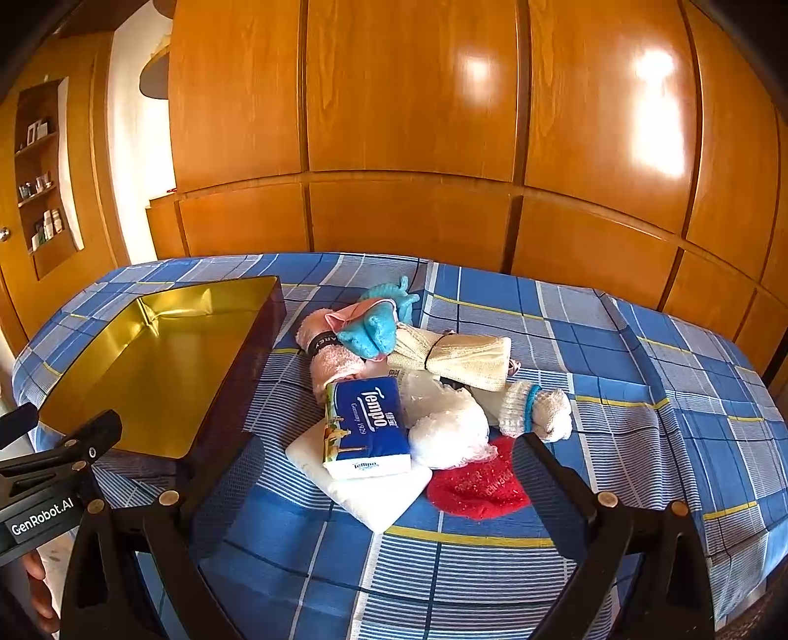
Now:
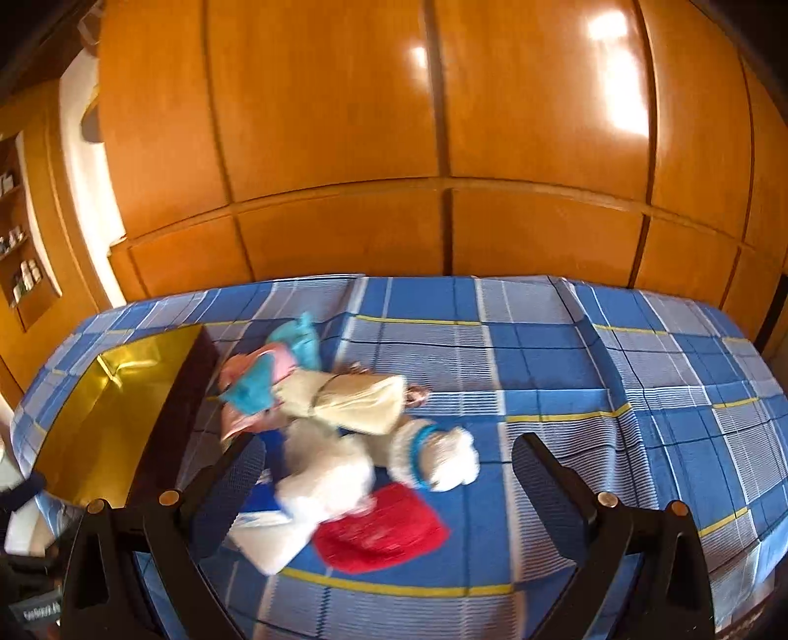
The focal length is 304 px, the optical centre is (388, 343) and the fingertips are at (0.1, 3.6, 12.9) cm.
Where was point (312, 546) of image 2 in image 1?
[425, 498]
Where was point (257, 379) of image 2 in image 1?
[384, 319]
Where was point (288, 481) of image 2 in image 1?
[422, 421]
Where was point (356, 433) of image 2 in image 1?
[469, 387]
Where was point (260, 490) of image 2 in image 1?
[386, 431]
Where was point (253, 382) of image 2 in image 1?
[381, 320]
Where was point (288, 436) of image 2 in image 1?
[408, 383]
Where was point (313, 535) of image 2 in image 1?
[427, 485]
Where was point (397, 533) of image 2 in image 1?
[517, 479]
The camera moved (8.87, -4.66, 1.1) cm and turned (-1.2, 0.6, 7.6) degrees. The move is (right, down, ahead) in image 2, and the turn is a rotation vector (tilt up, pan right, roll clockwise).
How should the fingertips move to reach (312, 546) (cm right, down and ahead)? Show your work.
Same point in image 1: (425, 498)
Lens distortion: too large to triangulate
Depth ~ 17.9 cm
Right of the camera ~ -5.5 cm
Down from the camera ~ 14.7 cm
Offset = (right, down, depth) - fingertips = (-5.5, 14.7, 17.9) - (0.1, 3.6, 12.9) = (-5.6, 11.1, 5.0) cm
Between the fingers? no
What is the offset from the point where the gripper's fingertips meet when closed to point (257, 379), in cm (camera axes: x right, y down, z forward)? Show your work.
Same point in image 1: (384, 319)
Lens distortion: too large to triangulate
Depth ~ 20.8 cm
Right of the camera ~ -9.7 cm
Down from the camera ~ 2.6 cm
Offset = (right, down, depth) - fingertips = (-9.7, 2.6, 20.8) - (0.1, 3.6, 12.9) = (-9.8, -1.0, 7.9) cm
Between the fingers? no
